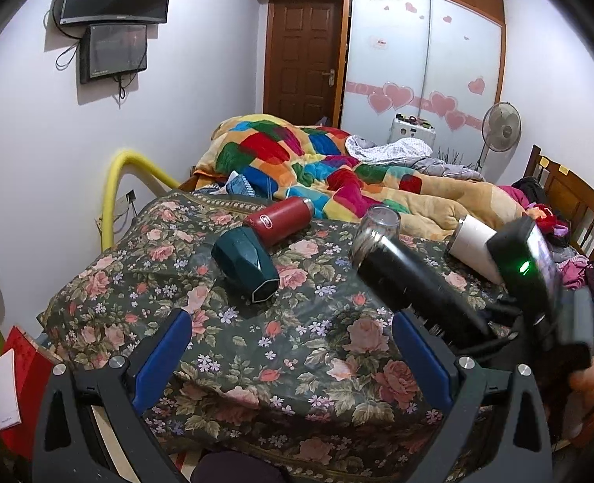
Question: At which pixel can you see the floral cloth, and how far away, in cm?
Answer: (291, 363), 24.9 centimetres

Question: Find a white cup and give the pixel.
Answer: (475, 245)

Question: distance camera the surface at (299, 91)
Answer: Approximately 236.5 centimetres

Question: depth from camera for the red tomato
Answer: Not in view

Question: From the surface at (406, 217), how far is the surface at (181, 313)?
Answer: Approximately 63.8 centimetres

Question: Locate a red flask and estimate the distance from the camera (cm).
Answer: (279, 222), 37.5 centimetres

